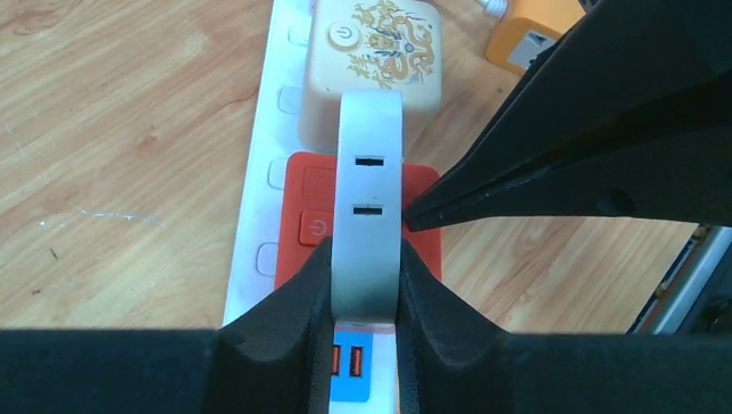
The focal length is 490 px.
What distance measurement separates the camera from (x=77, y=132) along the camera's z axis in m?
0.257

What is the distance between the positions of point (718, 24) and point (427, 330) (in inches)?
2.53

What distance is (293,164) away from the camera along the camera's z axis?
18.2cm

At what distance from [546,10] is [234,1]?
0.188m

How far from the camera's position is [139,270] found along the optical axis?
243 millimetres

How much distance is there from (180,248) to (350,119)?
0.520 ft

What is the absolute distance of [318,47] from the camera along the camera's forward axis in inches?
7.74

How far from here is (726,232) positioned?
1.012 ft

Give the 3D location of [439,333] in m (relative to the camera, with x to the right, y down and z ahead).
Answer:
(0.012, 0.020, 0.080)

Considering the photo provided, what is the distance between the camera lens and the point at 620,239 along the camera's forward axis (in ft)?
0.978

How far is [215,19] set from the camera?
0.293 metres

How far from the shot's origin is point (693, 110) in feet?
0.287

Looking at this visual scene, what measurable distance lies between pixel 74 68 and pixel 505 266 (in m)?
0.264

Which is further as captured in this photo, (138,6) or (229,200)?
(138,6)

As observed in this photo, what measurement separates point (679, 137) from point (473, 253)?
19.5 centimetres

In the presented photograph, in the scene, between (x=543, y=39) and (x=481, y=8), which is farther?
(x=481, y=8)

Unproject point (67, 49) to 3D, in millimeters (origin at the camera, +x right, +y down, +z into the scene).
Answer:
(-167, -88, 270)

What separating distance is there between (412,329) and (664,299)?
267 mm

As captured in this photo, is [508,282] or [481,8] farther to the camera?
[481,8]

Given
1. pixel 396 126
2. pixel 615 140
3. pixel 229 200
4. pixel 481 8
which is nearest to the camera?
pixel 615 140

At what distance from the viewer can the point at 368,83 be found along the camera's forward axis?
196 millimetres

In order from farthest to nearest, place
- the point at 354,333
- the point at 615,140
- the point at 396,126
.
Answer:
the point at 354,333 → the point at 396,126 → the point at 615,140

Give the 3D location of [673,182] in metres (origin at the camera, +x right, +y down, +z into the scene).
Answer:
(0.060, -0.005, 0.095)
